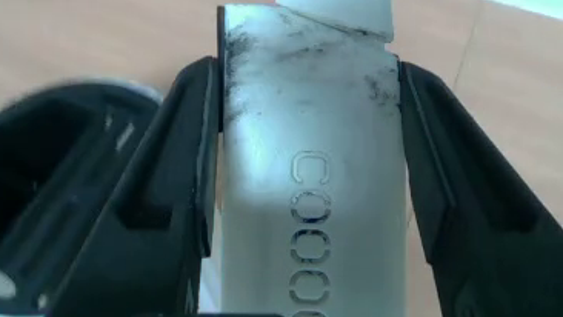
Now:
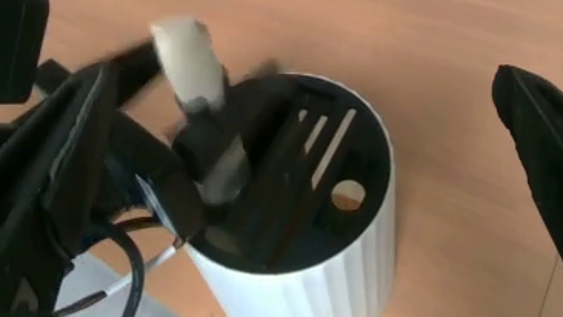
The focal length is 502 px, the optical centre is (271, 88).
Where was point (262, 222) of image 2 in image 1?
[38, 263]
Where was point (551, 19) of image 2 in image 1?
[403, 22]
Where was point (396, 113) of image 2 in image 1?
hidden
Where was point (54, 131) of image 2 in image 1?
on the gripper
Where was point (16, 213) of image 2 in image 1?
on the gripper
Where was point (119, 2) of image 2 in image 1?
out of view
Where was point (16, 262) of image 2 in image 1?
on the gripper
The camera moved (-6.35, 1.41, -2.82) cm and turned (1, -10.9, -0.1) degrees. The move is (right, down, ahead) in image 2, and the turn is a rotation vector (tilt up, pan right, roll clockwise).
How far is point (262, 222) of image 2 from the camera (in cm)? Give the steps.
Match in image 1: (38, 263)
Lens distortion: small
Without the rotation = (38, 263) rotated by (-1, 10.9, 0.1) degrees = (145, 261)
Disparity in x = 145 − 262 = -117 px
Pixels from centre = 145 − 271 = -126 px
Depth = (focal length × move right − pixels from centre × move ahead) / disparity = (502 × (-6.35) − (-126) × (-2.82)) / (-117) = (-3187.7 − 355.32) / (-117) = -3543.02 / (-117) = 30.3 cm
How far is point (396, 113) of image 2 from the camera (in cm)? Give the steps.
Match in image 1: hidden, so can't triangulate
Depth by eye ≈ 56.2 cm
